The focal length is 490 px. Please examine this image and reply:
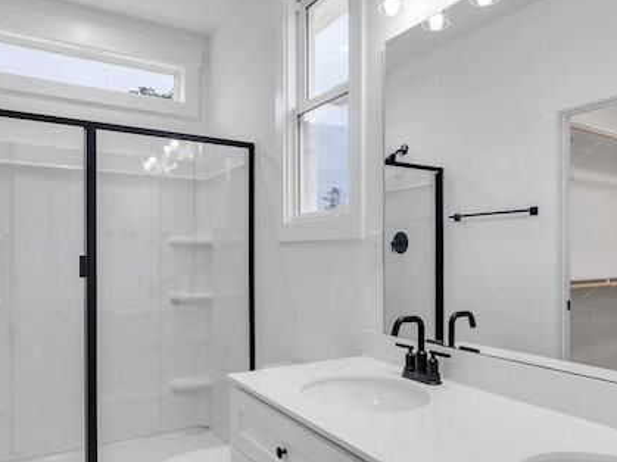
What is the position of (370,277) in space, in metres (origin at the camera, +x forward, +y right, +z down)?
(1.92, 0.25, 0.19)

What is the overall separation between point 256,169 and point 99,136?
32.4 inches

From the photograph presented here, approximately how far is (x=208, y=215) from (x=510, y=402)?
2.13m

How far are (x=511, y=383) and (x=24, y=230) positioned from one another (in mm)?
2431

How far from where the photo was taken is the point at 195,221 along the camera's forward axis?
2.96 m

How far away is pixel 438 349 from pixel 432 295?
183 millimetres

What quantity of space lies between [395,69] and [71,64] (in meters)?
2.48

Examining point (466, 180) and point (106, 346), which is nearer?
point (466, 180)

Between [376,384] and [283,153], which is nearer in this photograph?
[376,384]

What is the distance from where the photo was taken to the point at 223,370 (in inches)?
116

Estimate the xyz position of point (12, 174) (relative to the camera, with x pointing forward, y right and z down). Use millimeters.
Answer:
(2592, -1493, -282)

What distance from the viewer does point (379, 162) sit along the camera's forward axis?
6.14 feet

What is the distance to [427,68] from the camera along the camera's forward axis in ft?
5.48

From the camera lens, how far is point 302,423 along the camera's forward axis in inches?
46.8

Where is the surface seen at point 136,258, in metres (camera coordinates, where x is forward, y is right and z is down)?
(2.78, -0.95, 0.16)

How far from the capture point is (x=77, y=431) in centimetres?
256

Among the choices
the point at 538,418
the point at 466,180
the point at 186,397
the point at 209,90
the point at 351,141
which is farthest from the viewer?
the point at 209,90

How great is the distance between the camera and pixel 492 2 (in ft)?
4.69

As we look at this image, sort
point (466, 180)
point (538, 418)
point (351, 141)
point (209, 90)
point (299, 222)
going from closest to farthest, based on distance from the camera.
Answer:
point (538, 418), point (466, 180), point (351, 141), point (299, 222), point (209, 90)

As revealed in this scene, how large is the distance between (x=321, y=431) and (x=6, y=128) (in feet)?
7.36

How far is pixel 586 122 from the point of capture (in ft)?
3.85

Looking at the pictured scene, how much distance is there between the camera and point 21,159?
2.57m

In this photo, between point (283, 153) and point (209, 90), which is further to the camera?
point (209, 90)
